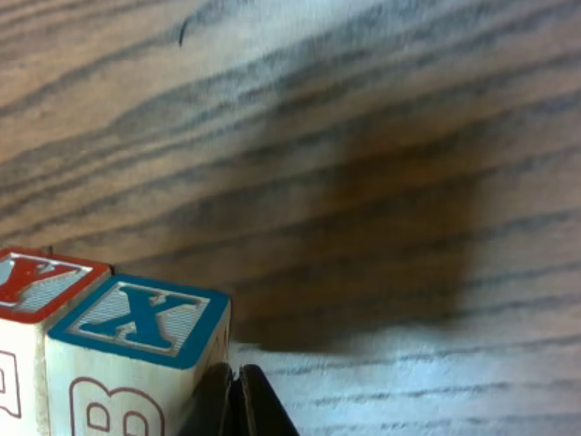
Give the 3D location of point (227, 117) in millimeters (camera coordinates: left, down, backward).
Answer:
(13, -21, -93)

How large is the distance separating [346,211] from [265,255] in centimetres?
2.0

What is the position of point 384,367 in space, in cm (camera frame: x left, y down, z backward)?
(-2.0, 3.3, -10.4)

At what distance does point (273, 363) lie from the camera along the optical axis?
0.108m

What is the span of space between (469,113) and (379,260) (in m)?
0.033

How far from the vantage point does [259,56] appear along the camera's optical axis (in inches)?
3.49

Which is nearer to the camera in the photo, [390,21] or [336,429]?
[390,21]

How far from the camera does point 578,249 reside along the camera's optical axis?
0.092 m

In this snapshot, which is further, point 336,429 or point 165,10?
point 336,429

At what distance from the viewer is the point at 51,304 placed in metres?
0.085

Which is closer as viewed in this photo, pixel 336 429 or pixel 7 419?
pixel 7 419

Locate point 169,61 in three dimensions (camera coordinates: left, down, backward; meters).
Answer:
(0.025, -0.032, -0.091)

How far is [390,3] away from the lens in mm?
84

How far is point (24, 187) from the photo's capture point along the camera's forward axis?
103mm

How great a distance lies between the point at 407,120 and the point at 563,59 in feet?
0.086

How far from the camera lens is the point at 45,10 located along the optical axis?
0.091 m

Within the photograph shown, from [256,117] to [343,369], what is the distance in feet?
0.194

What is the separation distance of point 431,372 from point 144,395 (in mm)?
61

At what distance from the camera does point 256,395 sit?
7.6 cm

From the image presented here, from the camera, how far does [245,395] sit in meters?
0.076

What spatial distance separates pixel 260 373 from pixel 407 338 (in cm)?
3.4
